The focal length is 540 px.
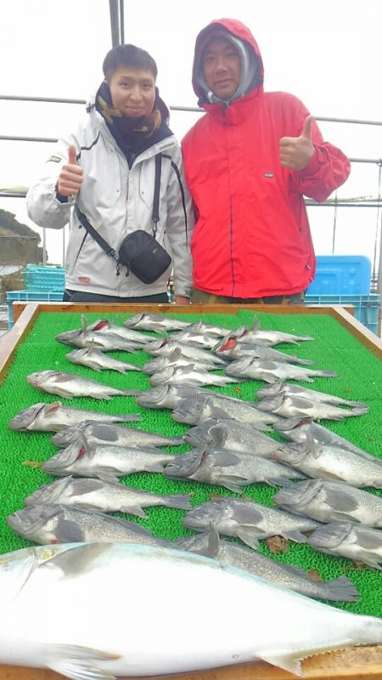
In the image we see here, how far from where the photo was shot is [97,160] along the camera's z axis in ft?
11.7

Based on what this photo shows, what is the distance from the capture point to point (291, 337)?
10.7 feet

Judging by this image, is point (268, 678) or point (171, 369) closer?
point (268, 678)

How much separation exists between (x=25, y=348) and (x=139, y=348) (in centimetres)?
63

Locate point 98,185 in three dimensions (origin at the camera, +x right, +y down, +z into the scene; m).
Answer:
(-0.61, -1.02, 3.54)

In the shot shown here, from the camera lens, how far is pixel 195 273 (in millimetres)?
3791

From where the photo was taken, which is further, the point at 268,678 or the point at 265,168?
the point at 265,168

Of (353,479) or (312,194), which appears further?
(312,194)

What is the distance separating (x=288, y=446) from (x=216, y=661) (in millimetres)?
992

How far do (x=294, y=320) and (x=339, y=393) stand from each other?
1.09 meters

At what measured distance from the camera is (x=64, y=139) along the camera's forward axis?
3.62 meters

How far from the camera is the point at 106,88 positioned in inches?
137

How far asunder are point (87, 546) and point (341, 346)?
233cm

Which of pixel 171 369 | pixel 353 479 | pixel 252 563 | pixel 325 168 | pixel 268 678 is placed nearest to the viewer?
pixel 268 678

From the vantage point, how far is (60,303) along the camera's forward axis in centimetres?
368

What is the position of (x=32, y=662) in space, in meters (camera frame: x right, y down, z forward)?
(-0.31, 0.63, 1.06)

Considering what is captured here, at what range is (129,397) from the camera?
2465 mm

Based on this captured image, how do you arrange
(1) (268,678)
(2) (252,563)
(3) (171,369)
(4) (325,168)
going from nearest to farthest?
(1) (268,678)
(2) (252,563)
(3) (171,369)
(4) (325,168)

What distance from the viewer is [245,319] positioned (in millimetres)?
3496

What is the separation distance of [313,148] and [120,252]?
4.49 ft

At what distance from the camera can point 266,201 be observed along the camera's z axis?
11.4ft

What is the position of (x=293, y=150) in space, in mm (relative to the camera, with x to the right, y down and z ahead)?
(600, -1108, 3156)

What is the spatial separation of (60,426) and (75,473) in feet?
1.10
